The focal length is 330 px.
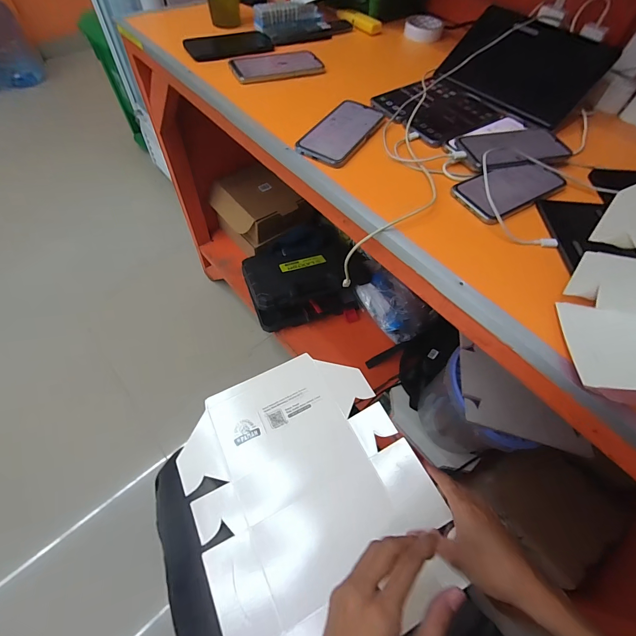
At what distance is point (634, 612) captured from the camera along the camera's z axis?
0.569 meters

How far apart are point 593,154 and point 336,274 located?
0.688 meters

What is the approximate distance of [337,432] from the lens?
0.478 meters

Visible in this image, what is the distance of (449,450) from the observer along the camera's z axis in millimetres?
884

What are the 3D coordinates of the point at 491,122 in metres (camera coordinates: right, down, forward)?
(0.293, -0.330, 0.564)

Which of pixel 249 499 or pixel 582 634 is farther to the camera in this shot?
pixel 249 499

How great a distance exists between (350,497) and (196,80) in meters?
0.737

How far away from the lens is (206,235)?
122.3 centimetres

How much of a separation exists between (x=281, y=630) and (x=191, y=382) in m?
0.935

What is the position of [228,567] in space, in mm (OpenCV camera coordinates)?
(-106, 295, 394)

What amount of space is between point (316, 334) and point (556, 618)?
2.757 feet

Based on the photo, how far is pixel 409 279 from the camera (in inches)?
17.09

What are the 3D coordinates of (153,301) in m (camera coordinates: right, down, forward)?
(-0.748, -0.073, 1.515)

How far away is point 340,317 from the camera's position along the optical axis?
111.2cm

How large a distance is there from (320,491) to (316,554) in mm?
69

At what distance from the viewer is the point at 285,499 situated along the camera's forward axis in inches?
17.36

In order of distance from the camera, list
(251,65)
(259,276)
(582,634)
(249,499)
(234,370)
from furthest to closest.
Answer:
1. (234,370)
2. (259,276)
3. (251,65)
4. (249,499)
5. (582,634)

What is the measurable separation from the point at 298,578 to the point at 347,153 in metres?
0.568

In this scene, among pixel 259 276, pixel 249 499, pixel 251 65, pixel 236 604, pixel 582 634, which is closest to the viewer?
pixel 582 634

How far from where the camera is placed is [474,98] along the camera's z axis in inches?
23.94

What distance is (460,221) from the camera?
47.0 cm

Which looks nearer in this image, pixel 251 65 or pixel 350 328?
pixel 251 65

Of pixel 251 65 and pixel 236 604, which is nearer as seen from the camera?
pixel 236 604
